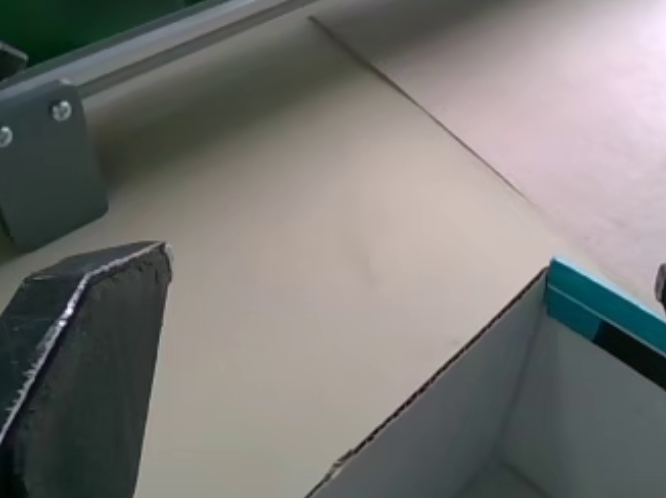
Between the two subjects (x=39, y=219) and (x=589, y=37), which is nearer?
(x=39, y=219)

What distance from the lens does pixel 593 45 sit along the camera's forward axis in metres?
0.43

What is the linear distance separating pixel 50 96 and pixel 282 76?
0.14 metres

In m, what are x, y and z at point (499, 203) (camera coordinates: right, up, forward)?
(0.072, 0.020, 0.345)

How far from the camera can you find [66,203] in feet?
1.03

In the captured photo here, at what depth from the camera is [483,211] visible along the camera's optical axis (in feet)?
1.12

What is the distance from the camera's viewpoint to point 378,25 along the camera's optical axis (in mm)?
434

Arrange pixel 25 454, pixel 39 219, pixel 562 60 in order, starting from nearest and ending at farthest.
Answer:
pixel 25 454, pixel 39 219, pixel 562 60

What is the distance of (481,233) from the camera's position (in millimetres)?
332

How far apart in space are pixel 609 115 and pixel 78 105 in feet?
0.81

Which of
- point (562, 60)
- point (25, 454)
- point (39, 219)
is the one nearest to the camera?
point (25, 454)

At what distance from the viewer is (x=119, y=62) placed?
1.023 feet

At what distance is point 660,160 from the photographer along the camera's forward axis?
368 mm

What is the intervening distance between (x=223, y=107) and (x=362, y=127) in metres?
0.07

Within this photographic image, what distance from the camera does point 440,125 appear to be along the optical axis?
1.243 ft

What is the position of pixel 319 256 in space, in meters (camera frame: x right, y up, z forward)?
(-0.005, -0.003, 0.317)

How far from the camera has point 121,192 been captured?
339 mm

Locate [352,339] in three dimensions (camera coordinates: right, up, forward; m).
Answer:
(0.007, -0.032, 0.289)

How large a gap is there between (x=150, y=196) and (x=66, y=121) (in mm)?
52

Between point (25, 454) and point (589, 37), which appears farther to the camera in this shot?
point (589, 37)

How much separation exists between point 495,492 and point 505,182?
0.15 m

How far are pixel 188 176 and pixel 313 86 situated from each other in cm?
8.6
